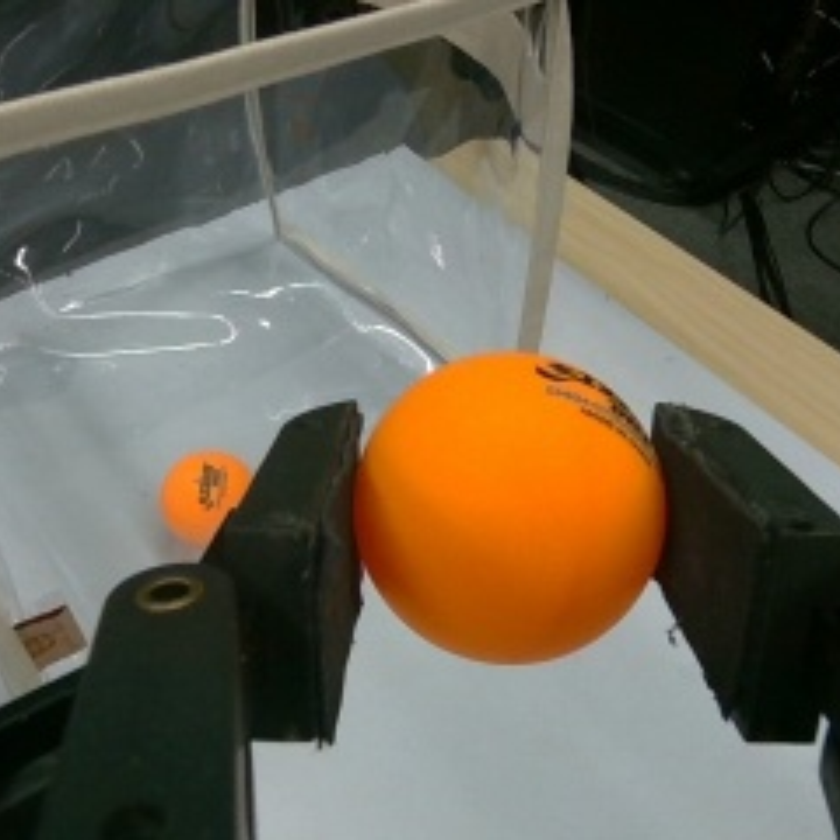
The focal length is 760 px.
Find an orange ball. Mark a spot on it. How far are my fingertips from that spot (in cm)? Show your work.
Where the fingertips would meet: pixel (503, 463), depth ≈ 11.2 cm
Orange ball: pixel (509, 512), depth ≈ 7.6 cm
Ahead = object depth − fingertip depth = 7.6 − 11.2 = -3.6 cm
Right of the fingertips ≈ -0.2 cm
Down from the fingertips ≈ 0.3 cm
Total distance = √(ahead² + right² + down²) = √((-3.6)² + (-0.2)² + 0.3²) = 3.6 cm
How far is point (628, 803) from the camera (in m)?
0.274
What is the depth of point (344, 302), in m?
0.433
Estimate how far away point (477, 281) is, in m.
0.451
